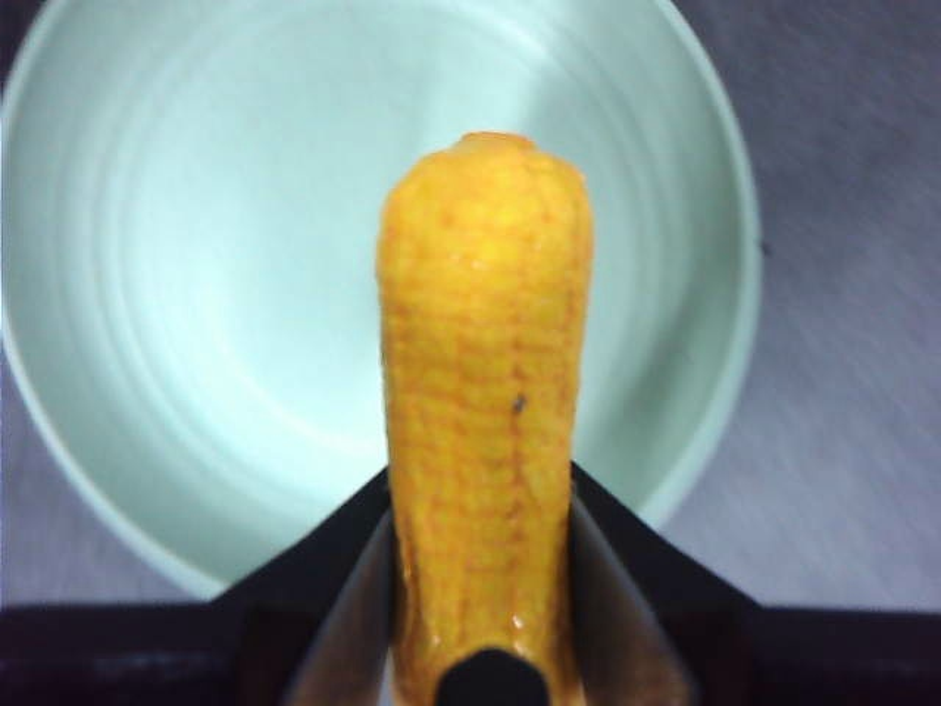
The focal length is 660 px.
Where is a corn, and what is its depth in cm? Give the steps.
Location: (485, 399)
Opposite edges: (387, 419), (574, 419)
Size in pixels = 574 - 387 = 187 px
Physical size ≈ 2.8 cm
Distance from the camera = focal length * physical size / size in pixels = 660 * 2.8 / 187 = 9.9 cm
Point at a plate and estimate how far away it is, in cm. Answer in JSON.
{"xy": [222, 294], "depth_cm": 20.2}
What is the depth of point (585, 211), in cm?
9.8
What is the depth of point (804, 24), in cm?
19.7
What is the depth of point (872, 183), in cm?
20.6
